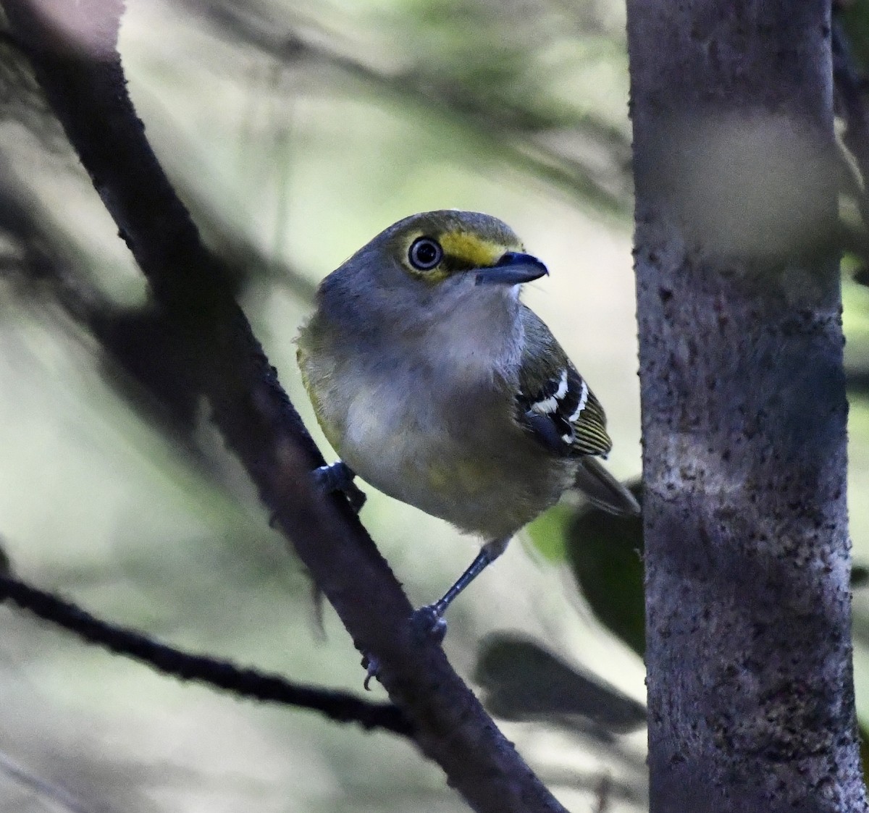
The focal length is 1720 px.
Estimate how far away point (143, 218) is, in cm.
18.2
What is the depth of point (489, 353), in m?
0.297
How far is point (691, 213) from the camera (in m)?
0.195
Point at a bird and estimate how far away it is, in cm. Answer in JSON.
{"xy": [452, 386], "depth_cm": 28.7}
